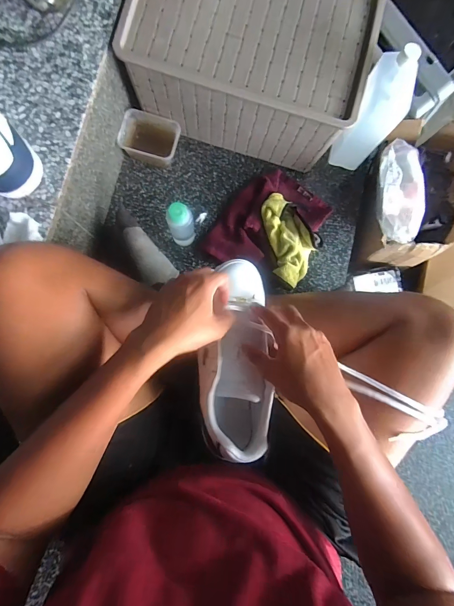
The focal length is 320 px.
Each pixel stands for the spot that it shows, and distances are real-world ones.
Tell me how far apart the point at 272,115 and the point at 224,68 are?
0.333ft

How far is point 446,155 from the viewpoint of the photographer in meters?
0.64

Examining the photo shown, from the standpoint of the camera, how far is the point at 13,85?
0.47m

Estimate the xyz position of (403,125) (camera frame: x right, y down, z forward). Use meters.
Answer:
(0.373, -0.375, 0.671)

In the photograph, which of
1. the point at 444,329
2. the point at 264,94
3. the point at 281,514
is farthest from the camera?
the point at 264,94

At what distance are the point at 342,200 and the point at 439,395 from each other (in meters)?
0.43

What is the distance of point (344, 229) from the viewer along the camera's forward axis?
680mm

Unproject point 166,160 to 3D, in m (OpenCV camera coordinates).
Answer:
(-0.118, -0.279, 0.630)

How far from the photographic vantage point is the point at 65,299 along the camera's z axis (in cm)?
37.6

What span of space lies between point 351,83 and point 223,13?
0.768ft

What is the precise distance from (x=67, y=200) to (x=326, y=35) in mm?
492

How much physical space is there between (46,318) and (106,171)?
345 millimetres

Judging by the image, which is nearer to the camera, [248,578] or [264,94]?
[248,578]

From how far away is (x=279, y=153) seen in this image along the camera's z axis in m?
0.63

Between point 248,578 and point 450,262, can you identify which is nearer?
point 248,578

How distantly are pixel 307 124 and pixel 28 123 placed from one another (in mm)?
426

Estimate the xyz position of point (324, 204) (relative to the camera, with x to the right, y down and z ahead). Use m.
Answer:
(0.207, -0.209, 0.678)

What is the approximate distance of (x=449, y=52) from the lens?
23.56 inches

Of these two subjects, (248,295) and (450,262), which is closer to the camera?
(248,295)

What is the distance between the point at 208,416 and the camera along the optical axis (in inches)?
16.47

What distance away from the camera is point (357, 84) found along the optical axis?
0.51m

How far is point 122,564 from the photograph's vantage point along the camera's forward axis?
25.3cm

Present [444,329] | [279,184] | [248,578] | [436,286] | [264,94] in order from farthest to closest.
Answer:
[436,286] → [279,184] → [264,94] → [444,329] → [248,578]
